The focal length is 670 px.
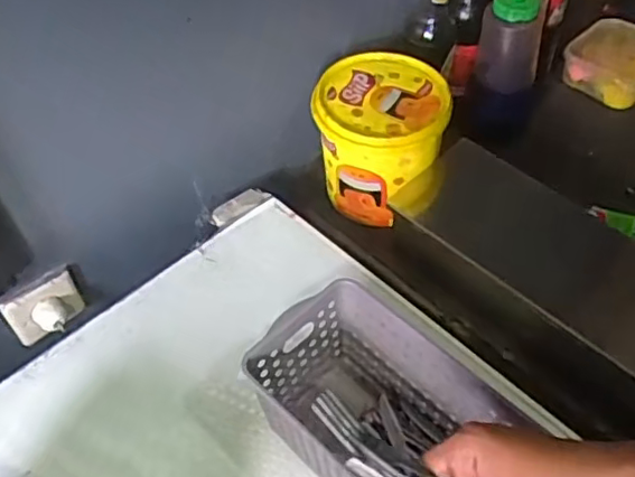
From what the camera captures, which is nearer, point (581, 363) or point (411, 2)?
point (581, 363)

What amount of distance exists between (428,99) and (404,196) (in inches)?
4.89

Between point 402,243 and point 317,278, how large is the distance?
0.462ft

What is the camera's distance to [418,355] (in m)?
0.584

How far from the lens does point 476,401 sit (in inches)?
21.90

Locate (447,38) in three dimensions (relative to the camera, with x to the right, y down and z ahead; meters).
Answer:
(0.181, -0.279, 0.928)

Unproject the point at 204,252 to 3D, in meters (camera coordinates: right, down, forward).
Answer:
(-0.135, 0.017, 0.809)

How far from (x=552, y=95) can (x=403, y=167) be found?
12.80 inches

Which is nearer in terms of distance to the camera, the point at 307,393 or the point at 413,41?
the point at 307,393

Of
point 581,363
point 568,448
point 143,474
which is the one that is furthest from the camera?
point 581,363

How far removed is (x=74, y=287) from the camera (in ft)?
2.624

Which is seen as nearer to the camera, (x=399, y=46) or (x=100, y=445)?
(x=100, y=445)

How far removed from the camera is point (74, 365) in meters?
0.710

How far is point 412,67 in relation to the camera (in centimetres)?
86.2

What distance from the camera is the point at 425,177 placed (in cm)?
83.4

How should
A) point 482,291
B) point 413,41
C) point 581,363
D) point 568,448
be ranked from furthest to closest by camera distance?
point 413,41 > point 482,291 > point 581,363 > point 568,448

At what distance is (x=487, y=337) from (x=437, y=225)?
0.144 m

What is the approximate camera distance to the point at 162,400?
2.251 ft

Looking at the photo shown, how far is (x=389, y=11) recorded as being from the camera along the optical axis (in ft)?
2.900

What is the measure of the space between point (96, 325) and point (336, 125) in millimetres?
353

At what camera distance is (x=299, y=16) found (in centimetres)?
87.6

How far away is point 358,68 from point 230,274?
0.309 metres

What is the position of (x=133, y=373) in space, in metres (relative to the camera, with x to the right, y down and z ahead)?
(-0.190, 0.140, 0.707)
